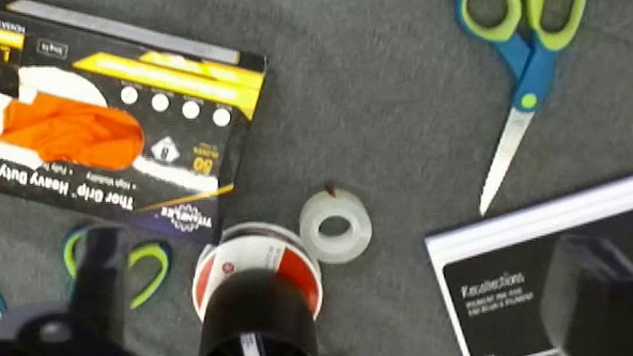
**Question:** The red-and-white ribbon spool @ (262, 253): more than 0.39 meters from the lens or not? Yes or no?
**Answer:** yes

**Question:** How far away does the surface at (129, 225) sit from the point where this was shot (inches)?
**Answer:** 22 inches

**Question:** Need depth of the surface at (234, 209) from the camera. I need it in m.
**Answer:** 0.62 meters

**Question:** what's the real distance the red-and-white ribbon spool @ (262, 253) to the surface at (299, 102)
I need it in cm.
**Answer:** 12 centimeters

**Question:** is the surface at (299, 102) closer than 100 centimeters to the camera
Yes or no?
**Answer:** yes

